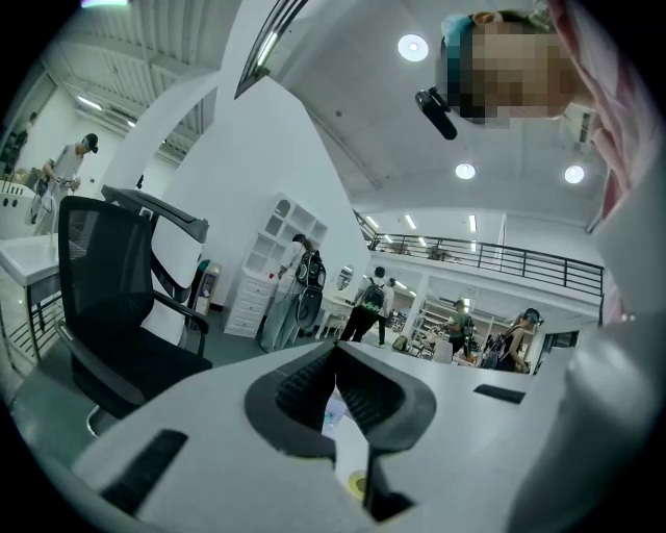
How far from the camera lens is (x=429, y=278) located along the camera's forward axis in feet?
13.911

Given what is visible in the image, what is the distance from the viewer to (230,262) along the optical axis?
186.9cm

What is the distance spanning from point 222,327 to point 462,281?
5216 millimetres

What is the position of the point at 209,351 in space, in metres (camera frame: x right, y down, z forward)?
(-1.103, 0.776, 1.095)

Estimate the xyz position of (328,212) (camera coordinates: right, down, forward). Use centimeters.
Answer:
(-6.6, -93.4, 269.4)

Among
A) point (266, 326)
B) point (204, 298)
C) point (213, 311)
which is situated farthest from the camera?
point (213, 311)

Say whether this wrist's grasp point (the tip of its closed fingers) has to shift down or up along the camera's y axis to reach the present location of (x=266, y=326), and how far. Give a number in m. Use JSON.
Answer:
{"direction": "down", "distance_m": 0.624}

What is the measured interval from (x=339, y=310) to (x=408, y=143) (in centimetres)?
548.4

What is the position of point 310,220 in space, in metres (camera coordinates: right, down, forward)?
(-0.329, -0.699, 2.347)

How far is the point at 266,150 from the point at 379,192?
5.928 m

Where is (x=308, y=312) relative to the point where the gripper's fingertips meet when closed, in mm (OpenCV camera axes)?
(-271, 479, 1596)

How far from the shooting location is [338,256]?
3.045 metres

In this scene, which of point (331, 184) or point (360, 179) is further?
point (360, 179)

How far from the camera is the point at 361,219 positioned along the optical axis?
5872 millimetres

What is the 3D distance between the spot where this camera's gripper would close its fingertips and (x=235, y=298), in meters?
1.798

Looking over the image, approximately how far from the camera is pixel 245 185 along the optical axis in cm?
178.4

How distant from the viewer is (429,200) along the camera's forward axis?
5037 millimetres

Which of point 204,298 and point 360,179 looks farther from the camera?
point 360,179

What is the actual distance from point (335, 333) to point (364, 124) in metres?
6.138

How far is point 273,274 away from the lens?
83.67 inches

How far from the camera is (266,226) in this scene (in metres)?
1.946

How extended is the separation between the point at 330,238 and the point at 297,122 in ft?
6.843

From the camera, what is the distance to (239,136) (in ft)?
5.124

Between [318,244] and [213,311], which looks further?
[318,244]

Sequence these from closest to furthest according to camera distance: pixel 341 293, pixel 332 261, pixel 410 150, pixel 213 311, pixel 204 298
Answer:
pixel 204 298
pixel 213 311
pixel 332 261
pixel 341 293
pixel 410 150

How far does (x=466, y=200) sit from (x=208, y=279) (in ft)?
22.298

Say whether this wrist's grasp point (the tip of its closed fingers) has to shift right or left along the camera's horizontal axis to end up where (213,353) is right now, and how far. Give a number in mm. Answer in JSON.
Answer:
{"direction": "left", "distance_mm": 1070}
